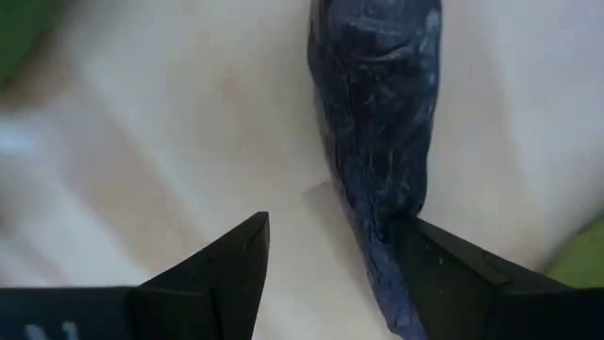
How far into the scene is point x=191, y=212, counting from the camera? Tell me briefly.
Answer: About 13.2 cm from the camera.
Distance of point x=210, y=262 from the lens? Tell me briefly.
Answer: Around 6.7 cm.
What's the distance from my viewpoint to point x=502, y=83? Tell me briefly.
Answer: About 11.3 cm from the camera.
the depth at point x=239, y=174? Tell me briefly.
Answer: About 12.5 cm.
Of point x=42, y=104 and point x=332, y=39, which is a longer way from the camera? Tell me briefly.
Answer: It would be point x=42, y=104.
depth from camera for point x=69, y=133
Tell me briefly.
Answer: Roughly 11.7 cm from the viewpoint.
